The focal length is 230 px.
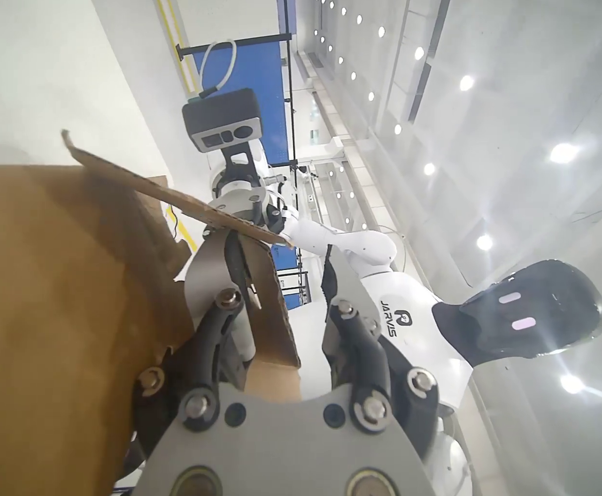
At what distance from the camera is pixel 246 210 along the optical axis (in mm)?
239

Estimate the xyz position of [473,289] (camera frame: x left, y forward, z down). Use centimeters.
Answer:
(-314.5, 425.2, 74.6)

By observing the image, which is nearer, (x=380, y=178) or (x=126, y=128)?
(x=126, y=128)

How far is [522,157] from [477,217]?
3.668 ft

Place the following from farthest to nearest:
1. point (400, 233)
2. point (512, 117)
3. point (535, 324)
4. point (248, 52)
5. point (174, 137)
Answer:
1. point (400, 233)
2. point (512, 117)
3. point (248, 52)
4. point (174, 137)
5. point (535, 324)

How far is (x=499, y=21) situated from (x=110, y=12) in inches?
190.51

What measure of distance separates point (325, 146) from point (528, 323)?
684.0 cm

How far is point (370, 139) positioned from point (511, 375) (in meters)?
5.801

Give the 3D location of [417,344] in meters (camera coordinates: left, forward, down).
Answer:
(-0.210, 0.419, 0.174)

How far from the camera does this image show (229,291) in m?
0.090

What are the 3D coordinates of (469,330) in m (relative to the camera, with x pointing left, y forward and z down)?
(-0.354, 0.487, 0.172)

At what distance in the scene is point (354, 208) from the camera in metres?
6.281

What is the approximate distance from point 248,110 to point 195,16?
9.932 feet

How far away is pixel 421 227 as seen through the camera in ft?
17.212

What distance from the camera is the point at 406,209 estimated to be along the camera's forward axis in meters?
5.571

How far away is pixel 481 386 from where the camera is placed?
411.7 cm

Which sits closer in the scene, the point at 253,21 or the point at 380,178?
the point at 253,21

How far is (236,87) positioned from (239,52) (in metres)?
0.357

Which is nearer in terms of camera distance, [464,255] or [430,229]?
[464,255]

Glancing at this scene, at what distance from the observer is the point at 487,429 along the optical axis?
12.534 feet

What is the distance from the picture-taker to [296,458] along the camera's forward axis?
47 mm

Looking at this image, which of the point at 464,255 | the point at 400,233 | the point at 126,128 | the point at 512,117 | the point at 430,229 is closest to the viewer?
the point at 126,128

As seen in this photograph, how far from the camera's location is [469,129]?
155.55 inches
